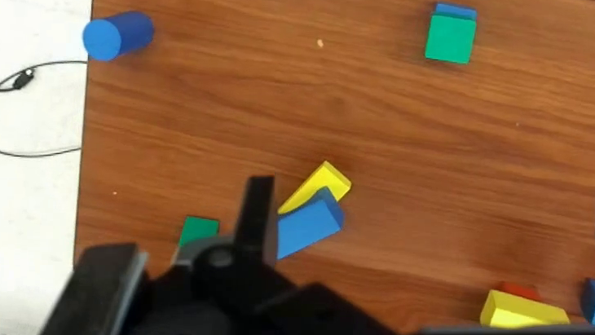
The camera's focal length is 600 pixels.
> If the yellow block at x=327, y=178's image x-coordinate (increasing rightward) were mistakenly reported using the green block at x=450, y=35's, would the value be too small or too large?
Too large
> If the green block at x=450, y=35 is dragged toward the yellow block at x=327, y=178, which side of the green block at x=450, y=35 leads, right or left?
Left
